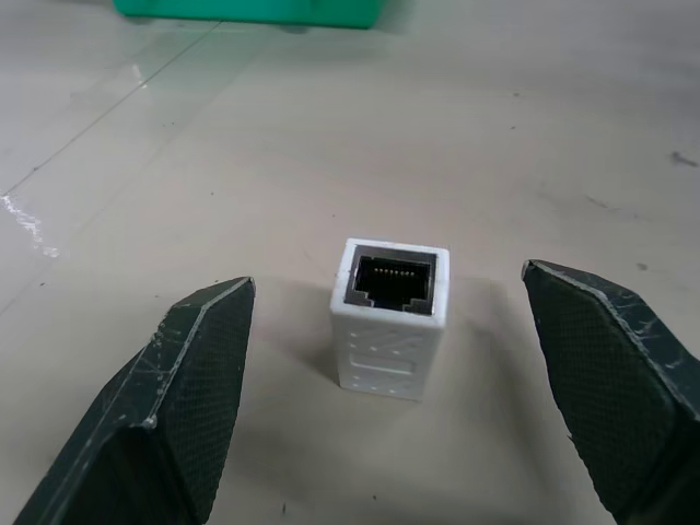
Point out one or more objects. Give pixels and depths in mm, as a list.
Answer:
- white coupler (391, 316): 78 mm

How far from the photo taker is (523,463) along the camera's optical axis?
8.4cm

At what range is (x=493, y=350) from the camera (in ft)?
0.332

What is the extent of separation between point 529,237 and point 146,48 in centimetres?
20.6

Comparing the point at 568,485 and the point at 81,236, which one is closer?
the point at 568,485

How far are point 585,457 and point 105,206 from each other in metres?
0.150

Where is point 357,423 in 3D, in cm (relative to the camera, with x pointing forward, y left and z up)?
(9.3, -0.1, -3.4)

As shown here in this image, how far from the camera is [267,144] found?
0.520ft

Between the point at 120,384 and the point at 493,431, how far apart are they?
0.232ft

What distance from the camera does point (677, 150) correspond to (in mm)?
144

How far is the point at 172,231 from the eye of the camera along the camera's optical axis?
0.133 meters

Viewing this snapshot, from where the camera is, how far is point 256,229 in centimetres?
13.1

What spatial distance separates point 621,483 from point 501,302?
0.050 meters

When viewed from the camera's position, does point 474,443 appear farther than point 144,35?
No

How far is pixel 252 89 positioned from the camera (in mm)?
185

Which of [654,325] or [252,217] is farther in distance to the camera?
[252,217]

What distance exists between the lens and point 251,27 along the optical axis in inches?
8.75

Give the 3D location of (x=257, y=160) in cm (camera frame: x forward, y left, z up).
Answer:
(15.3, 3.3, 3.7)
